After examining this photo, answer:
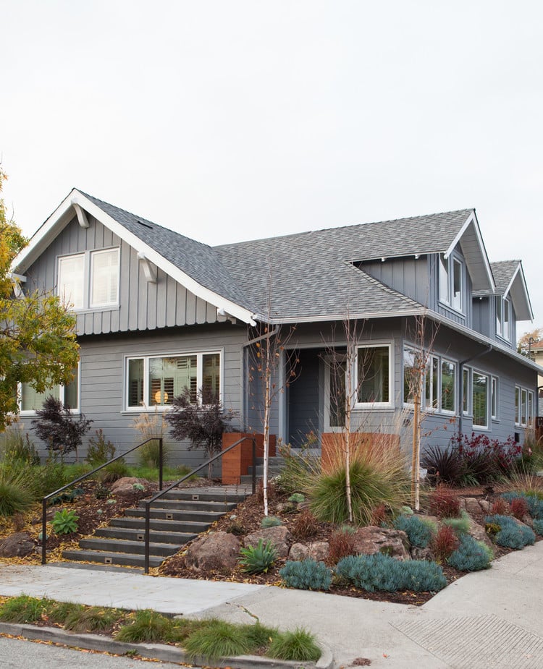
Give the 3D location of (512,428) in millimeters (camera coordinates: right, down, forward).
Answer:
(7589, 2958, 23109)

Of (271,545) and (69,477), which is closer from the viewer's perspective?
(271,545)

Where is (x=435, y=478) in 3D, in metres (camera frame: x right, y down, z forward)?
(3.29, 2.89, 14.76)

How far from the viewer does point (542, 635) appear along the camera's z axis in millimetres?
6582

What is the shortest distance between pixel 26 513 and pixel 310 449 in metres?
5.08

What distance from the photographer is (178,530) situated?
35.4 feet

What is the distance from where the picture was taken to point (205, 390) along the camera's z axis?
599 inches

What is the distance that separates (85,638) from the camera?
6.56 m

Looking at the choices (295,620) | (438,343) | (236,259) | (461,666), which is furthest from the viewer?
(236,259)

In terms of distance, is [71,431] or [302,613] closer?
[302,613]

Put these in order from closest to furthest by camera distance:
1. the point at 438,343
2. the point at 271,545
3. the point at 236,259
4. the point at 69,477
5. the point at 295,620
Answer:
the point at 295,620 → the point at 271,545 → the point at 69,477 → the point at 438,343 → the point at 236,259

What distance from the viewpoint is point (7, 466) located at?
1326 centimetres

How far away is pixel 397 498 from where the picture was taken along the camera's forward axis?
10336mm

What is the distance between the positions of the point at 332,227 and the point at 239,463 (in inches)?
359

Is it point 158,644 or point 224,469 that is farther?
point 224,469

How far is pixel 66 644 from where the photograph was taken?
6.64 m

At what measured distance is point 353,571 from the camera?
8117mm

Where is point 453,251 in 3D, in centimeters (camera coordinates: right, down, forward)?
(454, -208, 1834)

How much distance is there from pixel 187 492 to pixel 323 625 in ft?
18.8

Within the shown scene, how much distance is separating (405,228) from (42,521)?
11435 millimetres

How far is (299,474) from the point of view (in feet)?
38.0

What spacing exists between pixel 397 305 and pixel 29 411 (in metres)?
9.55

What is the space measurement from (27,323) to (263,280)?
762cm
